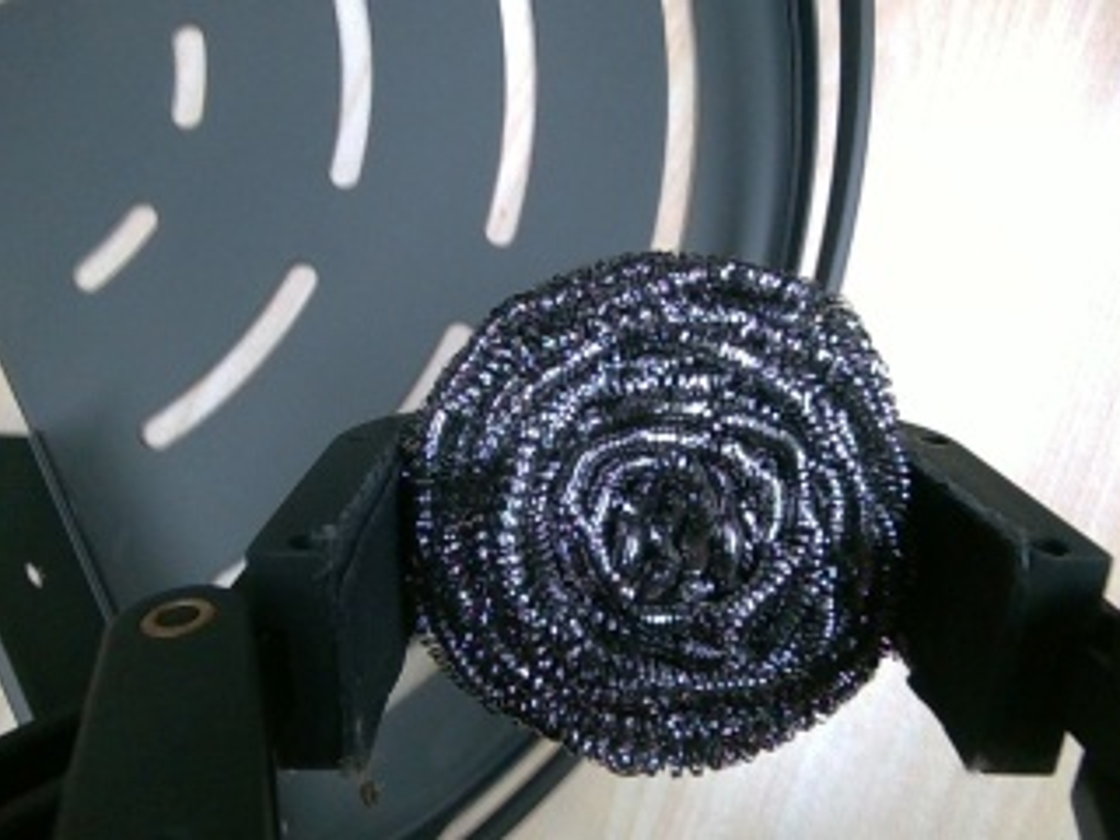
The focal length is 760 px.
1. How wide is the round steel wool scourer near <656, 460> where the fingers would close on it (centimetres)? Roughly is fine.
My estimate is 5 cm.
